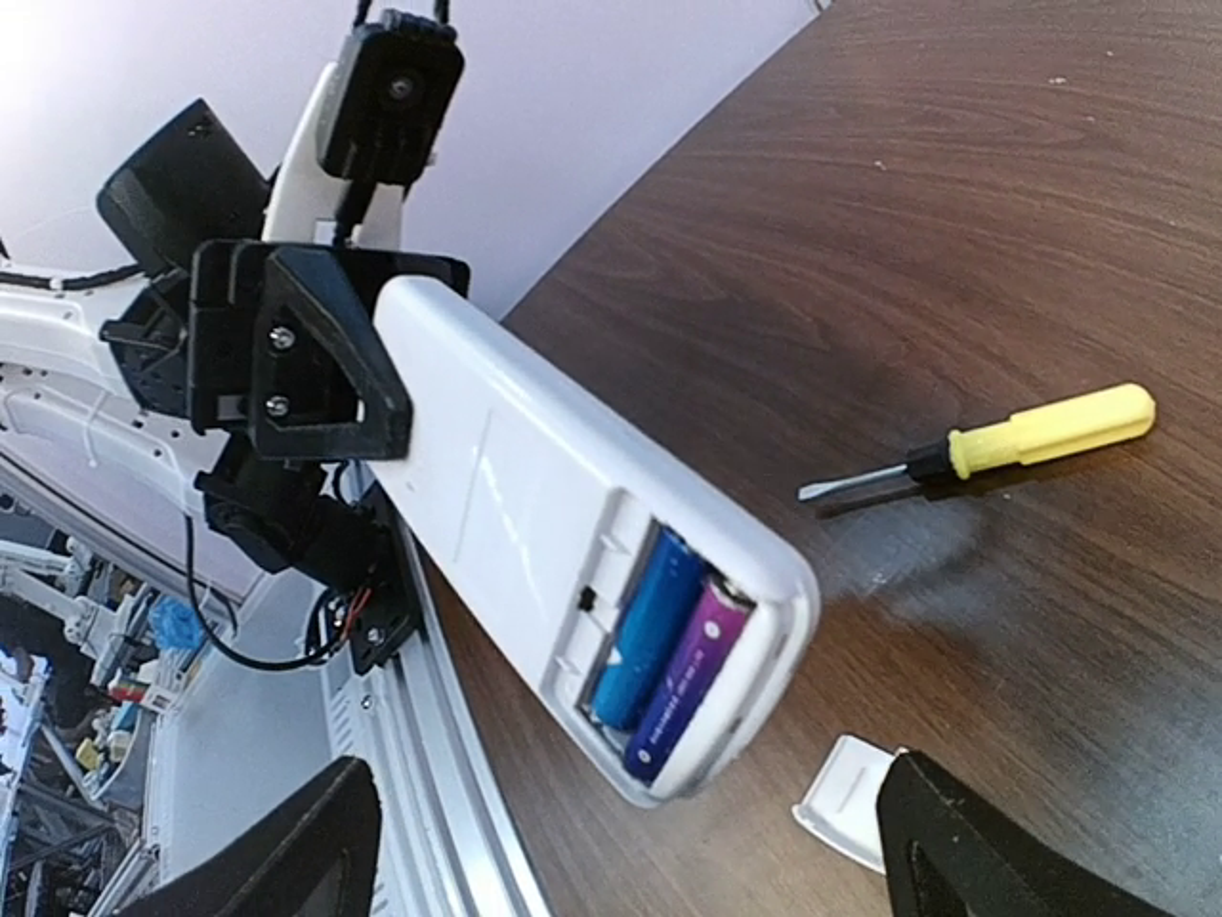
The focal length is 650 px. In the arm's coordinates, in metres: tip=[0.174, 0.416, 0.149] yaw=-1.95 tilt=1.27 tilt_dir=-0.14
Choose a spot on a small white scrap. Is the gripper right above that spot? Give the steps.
Small white scrap: pixel (837, 810)
Spot straight below the gripper: (654, 808)
Offset right in the image ~ -0.015 m, after correcting for the viewing angle (in raw pixels, the point is right of the landing spot)
Offset up in the image ~ 0.020 m
Image right, in the arm's axes = (cos(yaw), sin(yaw)) = (cos(-1.95), sin(-1.95)) = (-0.370, -0.929)
Image up, in the arm's axes = (-sin(yaw), cos(yaw)) = (0.929, -0.370)
Move = offset right * image right + offset up * image up = -0.015 * (-0.370, -0.929) + 0.020 * (0.929, -0.370) = (0.024, 0.007) m
Target = tip + move = (0.174, 0.416) + (0.024, 0.007) = (0.198, 0.423) m
Distance to move = sqrt(0.024**2 + 0.007**2) = 0.025 m
Lined up (within 0.02 m)? 0.025 >= 0.02, so no
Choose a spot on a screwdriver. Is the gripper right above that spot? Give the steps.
Screwdriver: pixel (1114, 415)
Spot straight below the gripper: (654, 808)
Offset right in the image ~ 0.125 m
Offset up in the image ~ 0.111 m
Image right, in the arm's axes = (cos(yaw), sin(yaw)) = (cos(-1.95), sin(-1.95)) = (-0.370, -0.929)
Image up, in the arm's axes = (-sin(yaw), cos(yaw)) = (0.929, -0.370)
Move = offset right * image right + offset up * image up = 0.125 * (-0.370, -0.929) + 0.111 * (0.929, -0.370) = (0.057, -0.157) m
Target = tip + move = (0.174, 0.416) + (0.057, -0.157) = (0.231, 0.259) m
Distance to move = sqrt(0.057**2 + (-0.157)**2) = 0.167 m
Lined up (within 0.02 m)? 0.167 >= 0.02, so no
